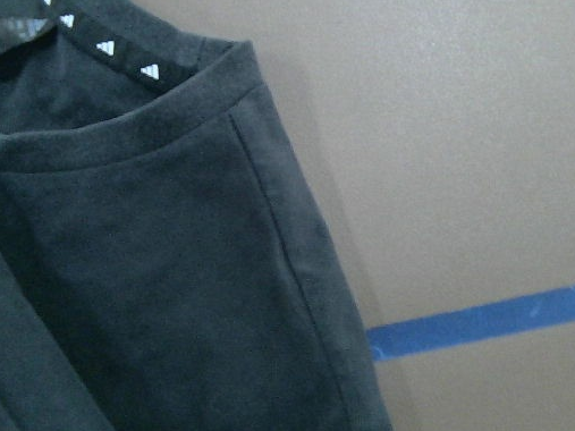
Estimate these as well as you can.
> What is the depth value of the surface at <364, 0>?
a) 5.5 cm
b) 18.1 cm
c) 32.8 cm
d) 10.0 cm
b)
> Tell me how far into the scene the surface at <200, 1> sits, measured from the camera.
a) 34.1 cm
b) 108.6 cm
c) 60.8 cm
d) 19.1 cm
d)
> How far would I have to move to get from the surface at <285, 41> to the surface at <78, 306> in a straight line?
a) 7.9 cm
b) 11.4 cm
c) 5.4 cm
b)
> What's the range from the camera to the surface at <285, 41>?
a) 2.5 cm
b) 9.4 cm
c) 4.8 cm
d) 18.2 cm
d)
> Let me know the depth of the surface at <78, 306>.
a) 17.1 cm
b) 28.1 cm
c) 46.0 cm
a)
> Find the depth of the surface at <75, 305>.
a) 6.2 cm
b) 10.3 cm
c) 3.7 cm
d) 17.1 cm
d)
